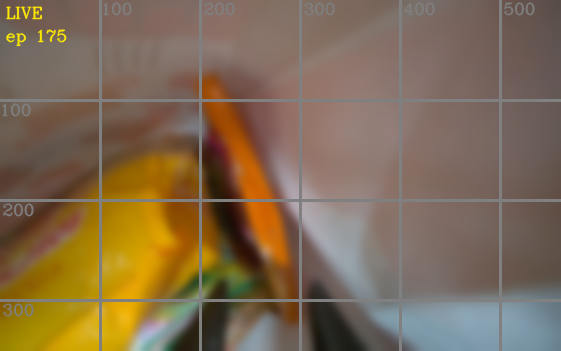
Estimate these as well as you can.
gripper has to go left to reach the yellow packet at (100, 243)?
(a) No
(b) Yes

b

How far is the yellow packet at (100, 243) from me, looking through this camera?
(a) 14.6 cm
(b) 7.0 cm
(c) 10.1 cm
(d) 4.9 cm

b

